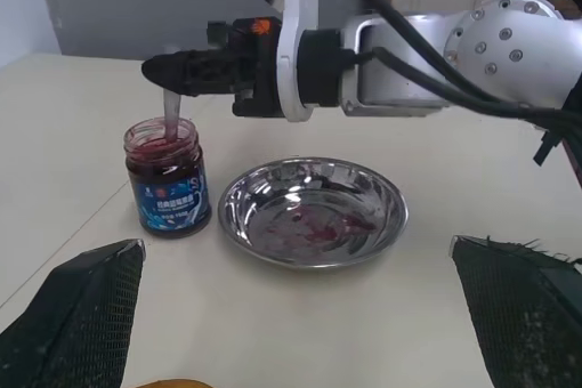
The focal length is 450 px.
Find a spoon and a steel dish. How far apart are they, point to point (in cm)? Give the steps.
Spoon: at (172, 114), depth: about 32.1 cm
Steel dish: at (315, 212), depth: about 36.0 cm
Difference across the image: about 12.7 cm
Depth difference = 36.0 - 32.1 = 3.9 cm
Distance = sqrt(difference across the image^2 + depth difference^2) = sqrt(12.7^2 + 3.9^2) = 13.3 cm
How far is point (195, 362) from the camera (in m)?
0.25
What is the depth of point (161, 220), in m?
0.33
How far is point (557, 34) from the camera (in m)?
0.21
